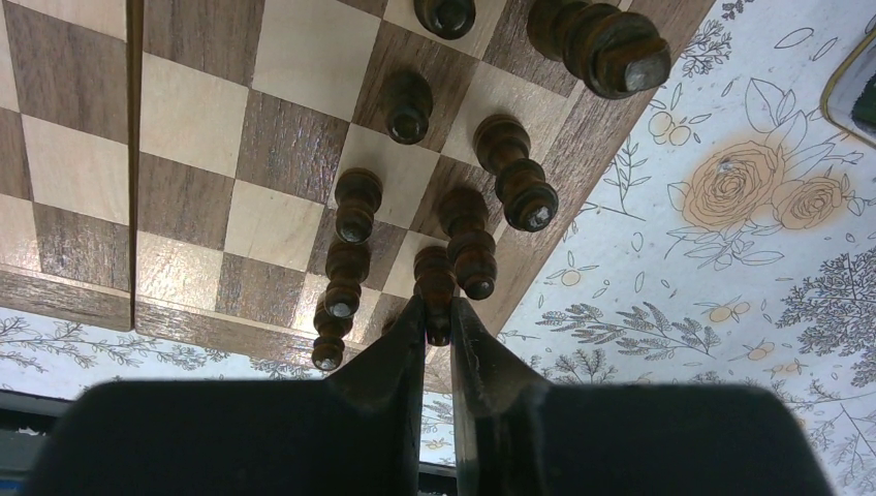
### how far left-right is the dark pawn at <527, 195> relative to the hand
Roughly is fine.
My estimate is 2 cm right.

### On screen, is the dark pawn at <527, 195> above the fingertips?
Yes.

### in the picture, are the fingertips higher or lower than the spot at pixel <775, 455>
The fingertips are higher in the picture.

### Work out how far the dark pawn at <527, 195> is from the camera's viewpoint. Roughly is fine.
The dark pawn at <527, 195> sits about 10 cm away.

